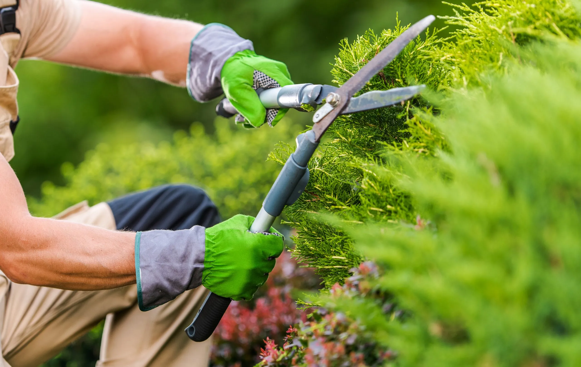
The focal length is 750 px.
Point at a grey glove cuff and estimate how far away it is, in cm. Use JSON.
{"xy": [168, 264], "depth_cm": 101.5}
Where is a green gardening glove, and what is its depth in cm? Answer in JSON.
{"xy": [204, 261], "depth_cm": 103.2}
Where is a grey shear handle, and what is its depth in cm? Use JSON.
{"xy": [262, 224], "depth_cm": 104.5}
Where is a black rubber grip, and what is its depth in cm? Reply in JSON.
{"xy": [207, 317], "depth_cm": 107.3}
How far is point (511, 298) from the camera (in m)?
0.693
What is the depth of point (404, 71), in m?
1.012
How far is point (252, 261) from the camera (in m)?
1.036
